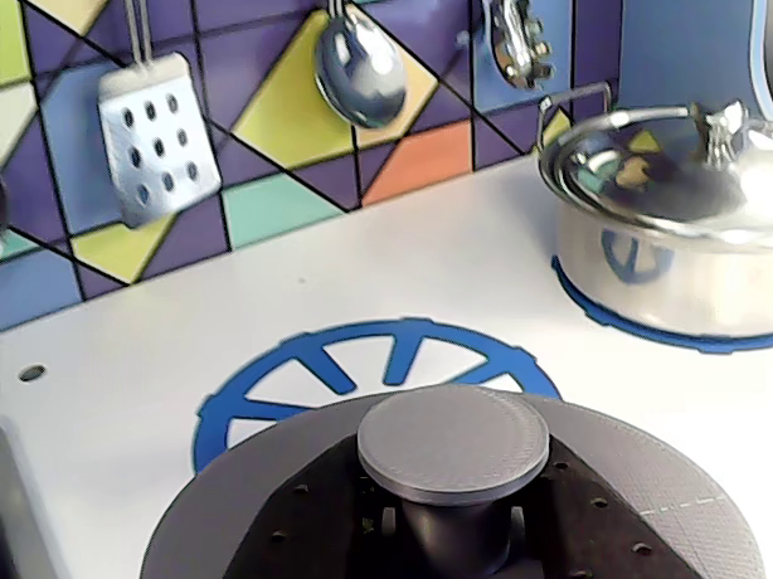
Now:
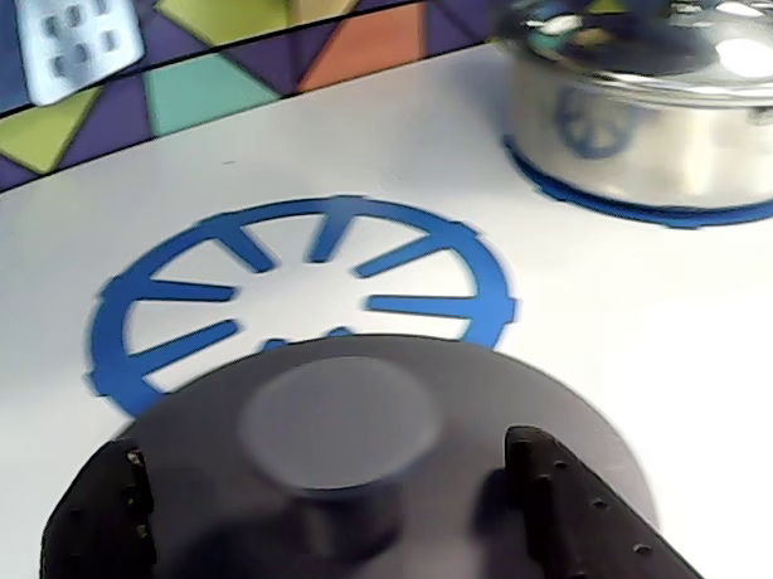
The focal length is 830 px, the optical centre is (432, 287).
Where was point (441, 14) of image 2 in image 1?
[487, 129]
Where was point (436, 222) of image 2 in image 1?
[496, 346]
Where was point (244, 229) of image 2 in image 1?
[325, 350]
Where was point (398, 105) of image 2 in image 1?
[452, 220]
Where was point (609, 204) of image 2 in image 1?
[649, 331]
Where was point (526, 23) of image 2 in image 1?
[572, 158]
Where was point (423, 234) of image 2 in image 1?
[483, 359]
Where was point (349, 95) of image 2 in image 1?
[406, 208]
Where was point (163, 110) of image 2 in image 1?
[237, 224]
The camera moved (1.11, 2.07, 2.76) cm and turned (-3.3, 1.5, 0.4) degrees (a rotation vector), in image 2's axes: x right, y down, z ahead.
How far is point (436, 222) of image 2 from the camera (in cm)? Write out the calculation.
Same point in image 1: (496, 346)
Lens distortion: small
With the camera's turn undone = (496, 346) rotated by (3.3, -1.5, -0.4) degrees = (474, 298)
Disparity in y = 298 - 222 = 76 px
Pixels from centre = 298 - 287 = 11 px
Depth = (focal length · move down - pixels from centre · move ahead) / disparity = (830 · 2.07 - 11 · 2.76) / 76 = (1718.1 - 30.36) / 76 = 1687.74 / 76 = 22.2 cm
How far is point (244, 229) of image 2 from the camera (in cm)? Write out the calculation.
Same point in image 1: (325, 350)
Lens distortion: small
With the camera's turn undone = (325, 350) rotated by (3.3, -1.5, -0.4) degrees = (303, 303)
Disparity in y = 303 - 229 = 74 px
Pixels from centre = 303 - 287 = 16 px
Depth = (focal length · move down - pixels from centre · move ahead) / disparity = (830 · 2.07 - 16 · 2.76) / 74 = (1718.1 - 44.16) / 74 = 1673.94 / 74 = 22.6 cm
